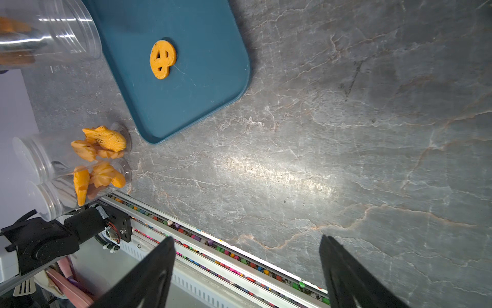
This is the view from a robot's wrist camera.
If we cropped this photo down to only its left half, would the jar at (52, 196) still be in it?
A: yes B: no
A
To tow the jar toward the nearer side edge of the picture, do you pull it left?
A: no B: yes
B
